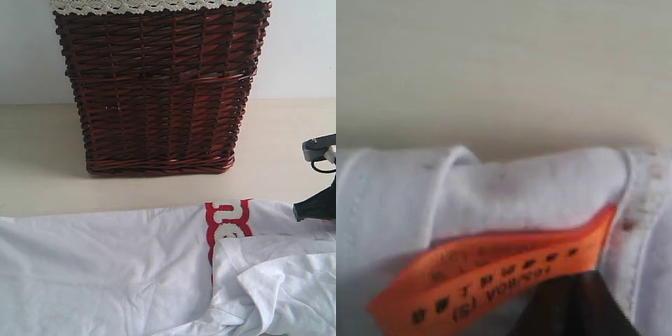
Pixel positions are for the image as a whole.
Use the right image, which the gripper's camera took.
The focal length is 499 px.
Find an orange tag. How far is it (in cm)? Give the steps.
Position in the image: (484, 286)
Edge pixels: (377, 324), (616, 207)
Size in the image = √((616 − 377)² + (324 − 207)²) = 266 px
Physical size ≈ 5.3 cm
Depth = focal length × physical size ÷ size in the image = 499 × 5.3 ÷ 266 = 9.9 cm
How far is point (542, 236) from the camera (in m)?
0.10
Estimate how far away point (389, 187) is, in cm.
10.2
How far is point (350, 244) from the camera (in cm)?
10.0
